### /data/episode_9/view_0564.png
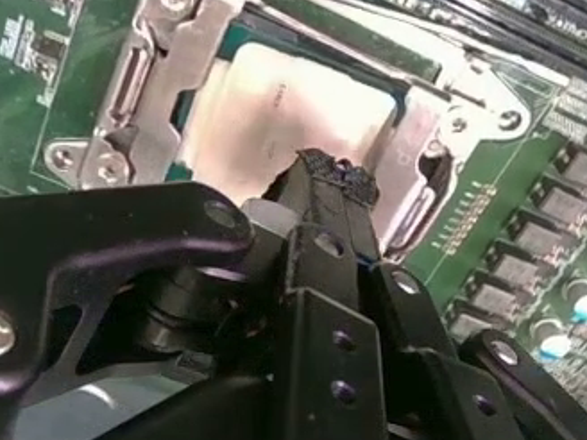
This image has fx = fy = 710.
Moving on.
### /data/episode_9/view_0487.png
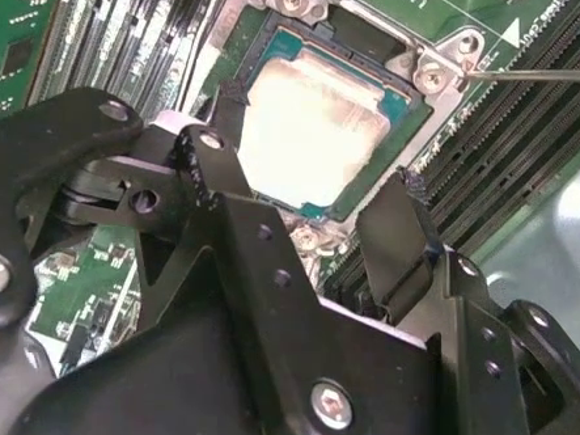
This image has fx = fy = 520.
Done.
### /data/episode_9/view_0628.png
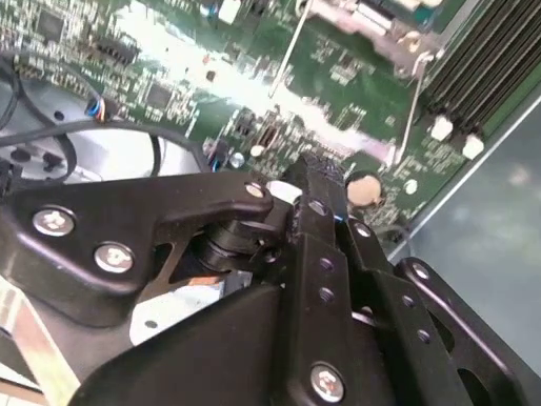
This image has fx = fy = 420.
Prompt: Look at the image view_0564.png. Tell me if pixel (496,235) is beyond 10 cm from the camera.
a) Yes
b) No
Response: a) Yes

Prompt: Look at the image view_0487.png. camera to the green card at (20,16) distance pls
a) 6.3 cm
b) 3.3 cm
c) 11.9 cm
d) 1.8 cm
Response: c) 11.9 cm

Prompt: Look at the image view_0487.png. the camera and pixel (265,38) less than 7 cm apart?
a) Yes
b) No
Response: b) No

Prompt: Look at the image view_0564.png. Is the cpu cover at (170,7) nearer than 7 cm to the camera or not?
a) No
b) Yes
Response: a) No

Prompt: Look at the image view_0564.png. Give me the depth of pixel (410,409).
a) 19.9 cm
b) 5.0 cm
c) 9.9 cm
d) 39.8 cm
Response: c) 9.9 cm

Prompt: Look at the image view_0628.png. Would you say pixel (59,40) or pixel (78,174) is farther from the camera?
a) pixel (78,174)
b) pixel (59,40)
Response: a) pixel (78,174)

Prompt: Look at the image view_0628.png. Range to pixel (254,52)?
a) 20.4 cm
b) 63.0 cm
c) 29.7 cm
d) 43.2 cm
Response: a) 20.4 cm

